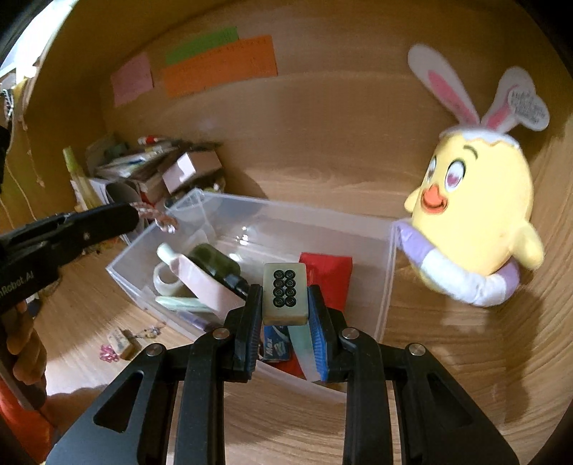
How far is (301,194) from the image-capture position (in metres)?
0.34

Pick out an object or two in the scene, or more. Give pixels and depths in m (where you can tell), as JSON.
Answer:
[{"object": "red packet", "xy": [328, 272], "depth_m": 0.215}, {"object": "bracelet", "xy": [163, 220]}, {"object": "dark green bottle", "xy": [215, 263], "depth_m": 0.223}, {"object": "yellow plush chick", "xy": [476, 215]}, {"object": "mahjong tile", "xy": [285, 279], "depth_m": 0.120}, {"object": "tape roll", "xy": [167, 281], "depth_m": 0.226}]

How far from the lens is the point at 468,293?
12.2 centimetres

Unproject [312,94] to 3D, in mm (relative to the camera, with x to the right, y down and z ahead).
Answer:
(38, -184, 241)

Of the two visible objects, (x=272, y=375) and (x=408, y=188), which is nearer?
(x=272, y=375)

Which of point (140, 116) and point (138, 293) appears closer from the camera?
point (138, 293)

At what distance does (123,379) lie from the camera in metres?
0.05

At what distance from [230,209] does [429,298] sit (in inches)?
10.36

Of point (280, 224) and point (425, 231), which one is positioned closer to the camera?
point (425, 231)

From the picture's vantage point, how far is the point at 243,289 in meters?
0.21

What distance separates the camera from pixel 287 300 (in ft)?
0.37

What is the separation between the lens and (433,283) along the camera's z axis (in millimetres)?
149

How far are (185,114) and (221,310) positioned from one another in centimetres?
32.1

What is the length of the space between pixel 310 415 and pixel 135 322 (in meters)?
0.23

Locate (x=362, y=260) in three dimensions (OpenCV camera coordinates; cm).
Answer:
(9.1, 2.6, 23.8)

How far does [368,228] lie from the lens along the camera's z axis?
208 mm

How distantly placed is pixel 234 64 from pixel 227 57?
0.051 feet

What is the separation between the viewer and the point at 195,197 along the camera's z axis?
0.929ft
